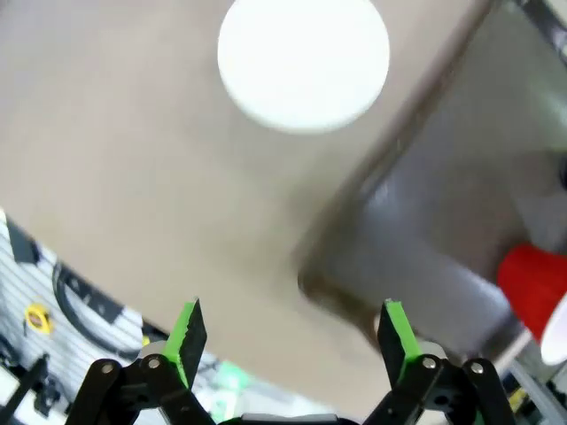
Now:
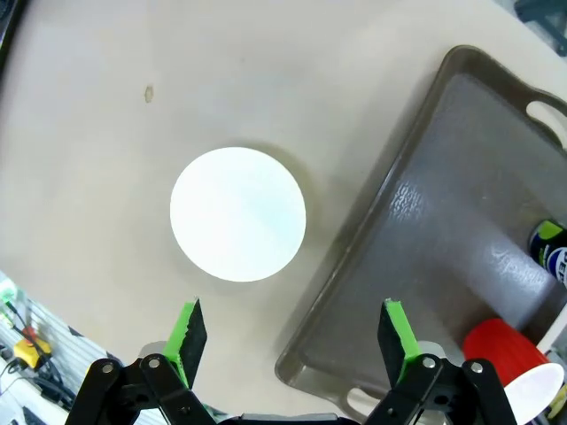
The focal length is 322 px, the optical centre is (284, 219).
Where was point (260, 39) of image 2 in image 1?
out of view
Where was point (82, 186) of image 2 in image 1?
[87, 28]
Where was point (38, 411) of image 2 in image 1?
out of view
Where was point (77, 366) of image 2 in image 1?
[15, 305]
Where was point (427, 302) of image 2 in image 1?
[473, 206]
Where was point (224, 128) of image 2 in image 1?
out of view
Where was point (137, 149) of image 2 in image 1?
out of view
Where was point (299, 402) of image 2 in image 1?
[307, 337]
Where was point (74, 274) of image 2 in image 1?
[41, 145]
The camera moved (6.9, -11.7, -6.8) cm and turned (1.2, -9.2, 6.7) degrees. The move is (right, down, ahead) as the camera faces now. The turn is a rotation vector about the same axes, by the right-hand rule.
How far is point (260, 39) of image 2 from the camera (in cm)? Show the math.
Same point in image 1: out of view, so can't triangulate
Depth ≈ 26.1 cm
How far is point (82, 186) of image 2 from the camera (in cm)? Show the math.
Same point in image 1: (87, 28)
Lens distortion: too large to triangulate
Depth ≈ 32.6 cm
